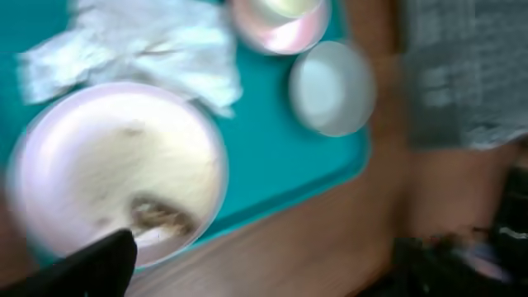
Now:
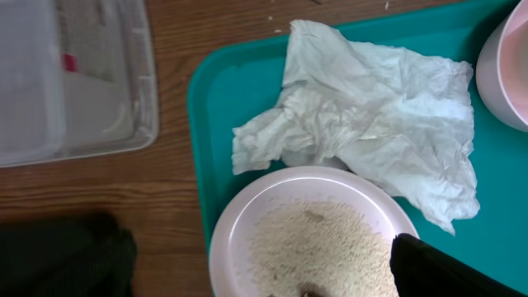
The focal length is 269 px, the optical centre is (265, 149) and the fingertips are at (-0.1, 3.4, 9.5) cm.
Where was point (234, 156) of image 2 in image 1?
[30, 83]
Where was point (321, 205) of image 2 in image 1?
[138, 121]
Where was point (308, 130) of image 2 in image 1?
[110, 47]
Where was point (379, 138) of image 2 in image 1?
[169, 50]
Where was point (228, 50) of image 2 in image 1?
out of view
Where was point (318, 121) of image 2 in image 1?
[118, 37]
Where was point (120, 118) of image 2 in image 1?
out of view
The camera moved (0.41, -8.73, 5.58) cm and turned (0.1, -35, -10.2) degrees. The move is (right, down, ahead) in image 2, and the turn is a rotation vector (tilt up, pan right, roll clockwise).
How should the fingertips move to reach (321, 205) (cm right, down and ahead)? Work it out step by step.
Match in image 1: (138, 121)
Lens distortion: small
With the camera's turn undone = (138, 121) rotated by (-0.1, 35, 10.2) degrees = (317, 118)
Disparity in y = 118 - 205 = -87 px
Pixels from centre = 118 - 149 = -31 px
Depth = (focal length · move down - pixels from centre · move ahead) / disparity = (269 · (-8.73) - (-31) · 5.58) / (-87) = (-2348.37 - (-172.98)) / (-87) = -2175.39 / (-87) = 25.0 cm
Right of the camera = (x - centre x) · depth / focal length = (321 - 265) · 25.0 / 269 = 5.2 cm
Down from the camera = (y - centre y) · depth / focal length = (205 - 149) · 25.0 / 269 = 5.2 cm
From the fingertips = (right, down, depth) - fingertips = (5.2, 5.2, 25.0) - (-0.1, 3.4, 9.5) = (5.3, 1.8, 15.5) cm
Between the fingers? no
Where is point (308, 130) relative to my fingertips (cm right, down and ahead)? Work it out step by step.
Match in image 1: (110, 47)
Lens distortion: small
With the camera's turn undone = (110, 47) rotated by (-0.1, 35, 10.2) degrees = (306, 50)
Disparity in y = 50 - 130 = -80 px
Pixels from centre = 50 - 149 = -99 px
Depth = (focal length · move down - pixels from centre · move ahead) / disparity = (269 · (-8.73) - (-99) · 5.58) / (-80) = (-2348.37 - (-552.42)) / (-80) = -1795.95 / (-80) = 22.4 cm
Right of the camera = (x - centre x) · depth / focal length = (308 - 265) · 22.4 / 269 = 3.6 cm
Down from the camera = (y - centre y) · depth / focal length = (130 - 149) · 22.4 / 269 = -1.6 cm
From the fingertips = (right, down, depth) - fingertips = (3.6, -1.6, 22.4) - (-0.1, 3.4, 9.5) = (3.7, -5.0, 12.9) cm
Between the fingers? no
